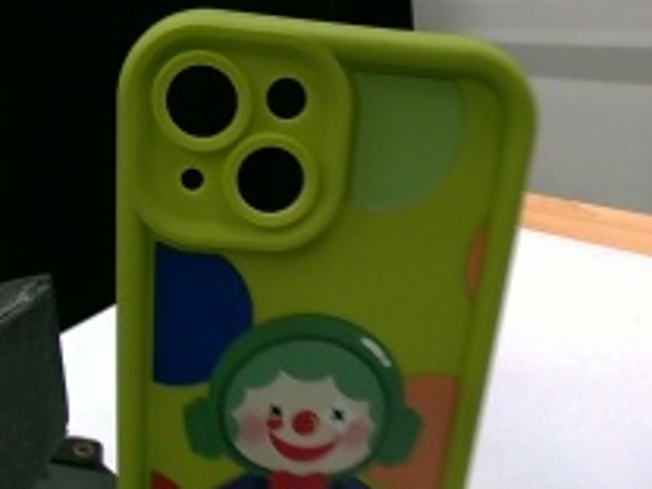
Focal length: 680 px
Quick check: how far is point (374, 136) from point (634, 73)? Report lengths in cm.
Just about 149 centimeters.

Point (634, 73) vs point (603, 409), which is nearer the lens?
The closer one is point (603, 409).

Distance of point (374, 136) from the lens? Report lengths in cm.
Point (374, 136) sits about 12 centimeters away.

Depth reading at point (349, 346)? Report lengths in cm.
Point (349, 346) sits about 13 centimeters away.

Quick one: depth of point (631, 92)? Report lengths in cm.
Approximately 145 centimeters.

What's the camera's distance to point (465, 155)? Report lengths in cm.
Depth: 12 centimeters.

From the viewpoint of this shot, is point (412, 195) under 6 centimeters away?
No

